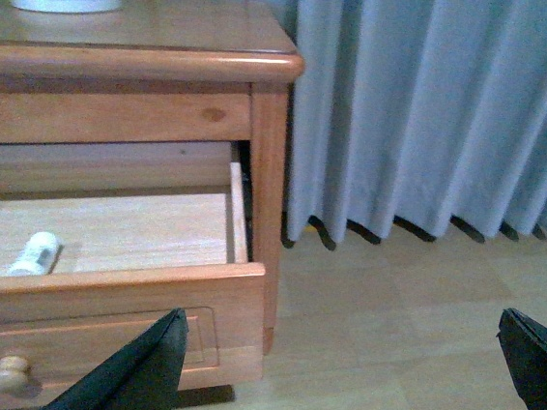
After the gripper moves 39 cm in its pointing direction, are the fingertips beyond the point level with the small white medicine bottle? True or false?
true
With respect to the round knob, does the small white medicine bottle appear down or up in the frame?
up
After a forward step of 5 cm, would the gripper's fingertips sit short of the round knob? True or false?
true
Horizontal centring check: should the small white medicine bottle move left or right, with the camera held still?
right
